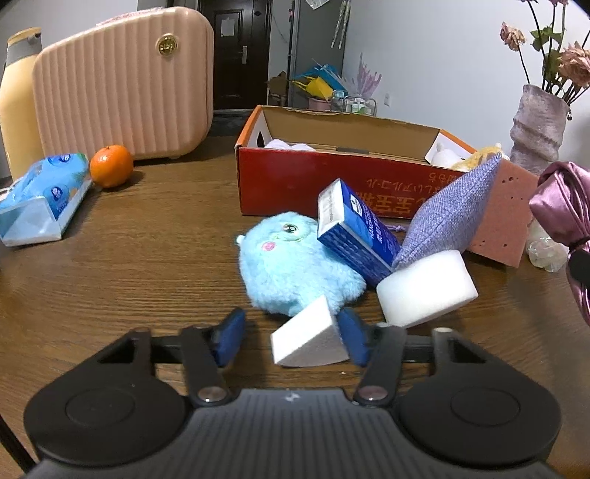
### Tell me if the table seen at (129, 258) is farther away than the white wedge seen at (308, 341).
Yes

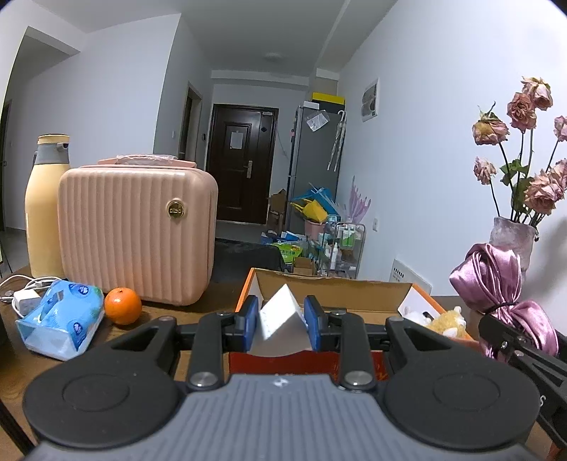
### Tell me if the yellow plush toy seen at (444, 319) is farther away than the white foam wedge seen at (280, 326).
Yes

